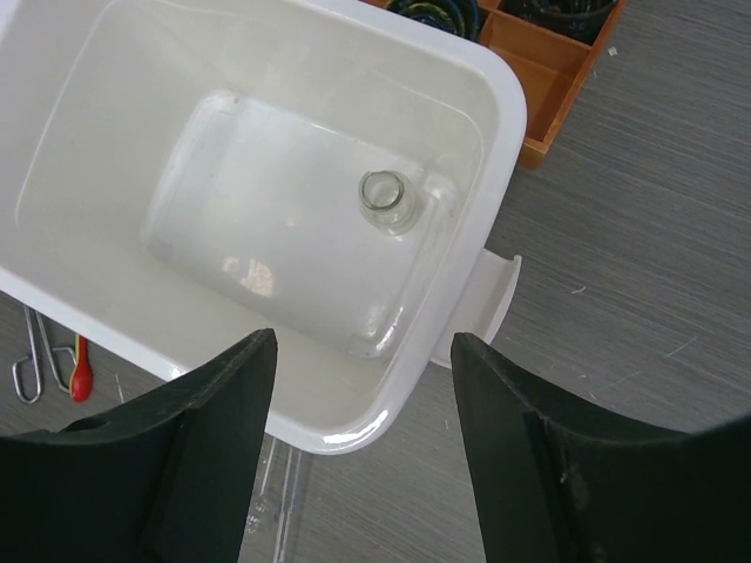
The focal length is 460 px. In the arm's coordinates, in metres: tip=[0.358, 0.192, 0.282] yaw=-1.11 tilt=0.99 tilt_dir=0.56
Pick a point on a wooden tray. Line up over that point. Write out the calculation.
Wooden tray: at (552, 63)
Spot straight below the gripper: (410, 340)
Gap right in the image ≈ 0.126 m
Gap up in the image ≈ 0.236 m
Image right, in the arm's axes = (cos(yaw), sin(yaw)) = (cos(-1.11), sin(-1.11)) = (0.445, -0.896)
Image up, in the arm's axes = (-sin(yaw), cos(yaw)) = (0.896, 0.445)
Move = gap right × image right + gap up × image up = 0.126 × (0.445, -0.896) + 0.236 × (0.896, 0.445) = (0.268, -0.008) m
Goal = tip + move = (0.358, 0.192) + (0.268, -0.008) = (0.626, 0.184) m
Distance to move = √(0.268² + (-0.008)²) = 0.268 m
Lined up before moving (within 0.02 m)? 0.268 ≥ 0.02, so no
